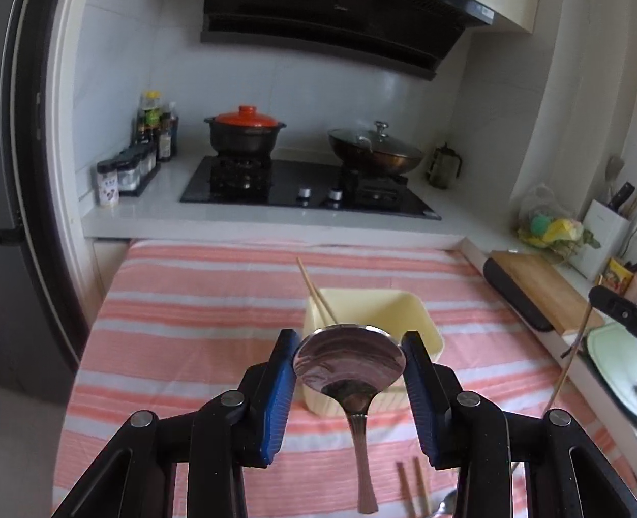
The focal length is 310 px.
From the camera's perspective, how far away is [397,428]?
37.8cm

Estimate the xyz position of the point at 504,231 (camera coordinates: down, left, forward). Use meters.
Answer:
(-0.095, -0.636, 0.940)

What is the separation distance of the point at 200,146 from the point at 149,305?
819mm

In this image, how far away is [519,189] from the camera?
0.896 m

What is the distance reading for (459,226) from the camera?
0.900m

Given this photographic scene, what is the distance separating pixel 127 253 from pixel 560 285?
3.524 feet

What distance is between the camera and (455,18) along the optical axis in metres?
0.745

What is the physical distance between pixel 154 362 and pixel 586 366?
2.506ft

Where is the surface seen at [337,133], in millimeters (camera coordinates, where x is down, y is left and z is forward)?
(-402, -57, 951)

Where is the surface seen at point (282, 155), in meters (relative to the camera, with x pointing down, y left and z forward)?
(-0.408, 0.146, 1.194)

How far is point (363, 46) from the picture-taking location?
0.929 m

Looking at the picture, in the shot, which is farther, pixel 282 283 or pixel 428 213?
pixel 428 213

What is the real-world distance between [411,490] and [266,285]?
440 millimetres

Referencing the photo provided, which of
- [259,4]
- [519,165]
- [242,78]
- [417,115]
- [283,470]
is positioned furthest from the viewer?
[417,115]

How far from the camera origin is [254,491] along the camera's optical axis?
281 mm

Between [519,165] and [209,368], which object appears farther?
[519,165]

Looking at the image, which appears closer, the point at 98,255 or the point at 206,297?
the point at 206,297

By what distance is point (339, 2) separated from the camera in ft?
2.487

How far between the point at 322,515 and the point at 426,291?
0.517m

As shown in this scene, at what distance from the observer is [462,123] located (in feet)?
3.734

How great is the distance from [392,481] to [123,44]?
1137 millimetres

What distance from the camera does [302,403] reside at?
1.306 ft

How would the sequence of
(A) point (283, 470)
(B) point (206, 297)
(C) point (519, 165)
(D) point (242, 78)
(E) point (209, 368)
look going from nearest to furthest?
1. (A) point (283, 470)
2. (E) point (209, 368)
3. (B) point (206, 297)
4. (C) point (519, 165)
5. (D) point (242, 78)
